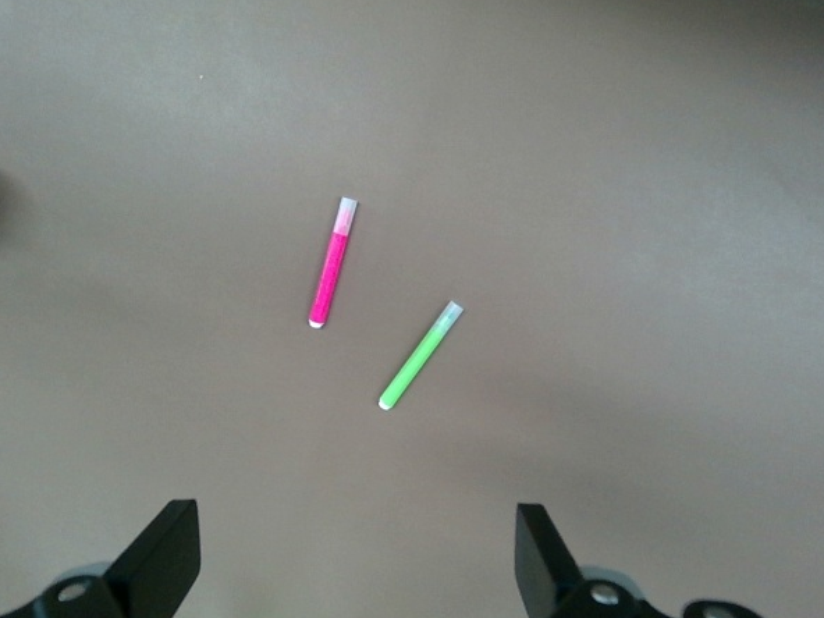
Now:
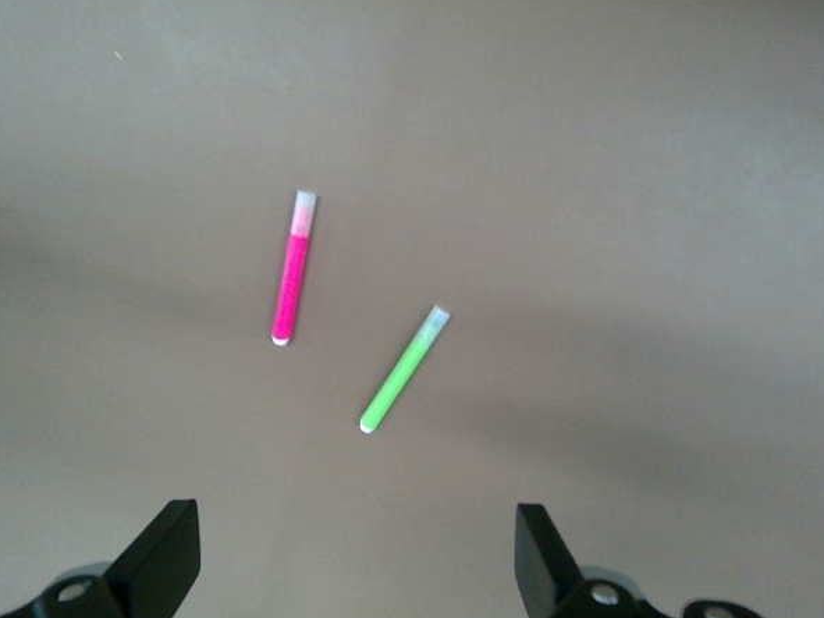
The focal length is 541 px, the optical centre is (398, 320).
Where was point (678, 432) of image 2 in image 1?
[651, 421]
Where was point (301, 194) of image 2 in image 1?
[345, 200]
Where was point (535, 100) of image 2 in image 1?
[542, 136]
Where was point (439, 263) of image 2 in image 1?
[456, 265]
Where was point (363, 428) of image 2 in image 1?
[382, 405]
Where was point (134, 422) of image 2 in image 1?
[177, 392]
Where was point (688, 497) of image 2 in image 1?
[659, 480]
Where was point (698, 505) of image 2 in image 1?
[667, 488]
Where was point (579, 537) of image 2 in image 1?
[564, 514]
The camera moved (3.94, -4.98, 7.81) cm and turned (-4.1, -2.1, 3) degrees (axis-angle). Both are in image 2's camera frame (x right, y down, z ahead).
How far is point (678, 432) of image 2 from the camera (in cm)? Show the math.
Match in image 1: (651, 421)
Lens distortion: small
Without the rotation = (651, 421) rotated by (4.1, 2.1, -3) degrees = (677, 369)
Parallax in y = 369 - 432 = -63 px
Pixels from centre = 369 - 320 = 49 px
Depth = (focal length * move down - pixels from centre * move ahead) / parallax = (541 * (-4.98) - 49 * 7.81) / (-63) = (-2694.18 - 382.69) / (-63) = -3076.87 / (-63) = 48.8 cm
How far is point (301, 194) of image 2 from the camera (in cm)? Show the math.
Match in image 1: (345, 200)
Lens distortion: small
Without the rotation = (345, 200) rotated by (4.1, 2.1, -3) degrees = (357, 162)
Parallax in x = 357 - 301 = 56 px
Pixels from centre = 357 - 398 = -41 px
Depth = (focal length * move right - pixels from centre * move ahead) / parallax = (541 * 3.94 - (-41) * 7.81) / 56 = (2131.54 - (-320.21)) / 56 = 2451.75 / 56 = 43.8 cm
